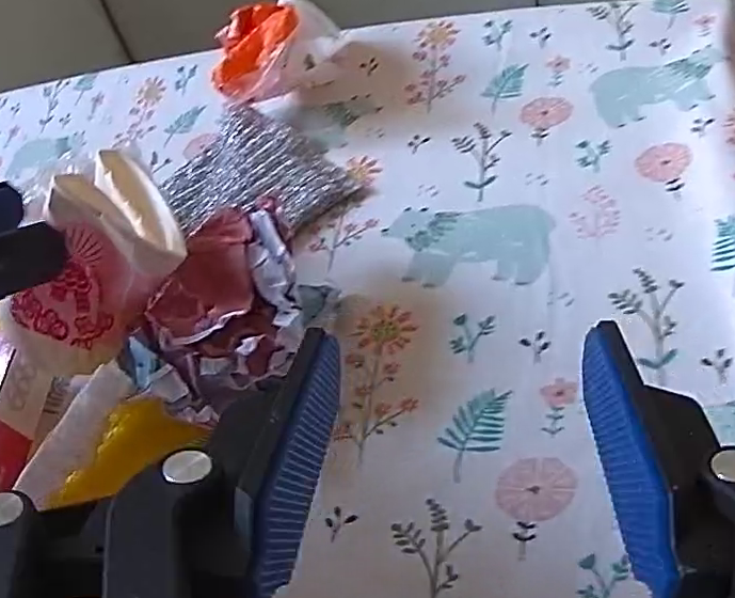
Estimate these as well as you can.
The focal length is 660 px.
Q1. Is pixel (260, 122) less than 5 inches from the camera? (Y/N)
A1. N

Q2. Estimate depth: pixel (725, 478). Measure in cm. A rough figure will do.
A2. about 7 centimetres

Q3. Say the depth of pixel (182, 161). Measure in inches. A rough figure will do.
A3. about 13 inches

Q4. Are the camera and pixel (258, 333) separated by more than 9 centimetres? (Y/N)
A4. Y

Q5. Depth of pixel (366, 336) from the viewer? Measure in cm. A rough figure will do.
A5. about 23 centimetres

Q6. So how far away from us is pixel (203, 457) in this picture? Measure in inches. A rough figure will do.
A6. about 3 inches

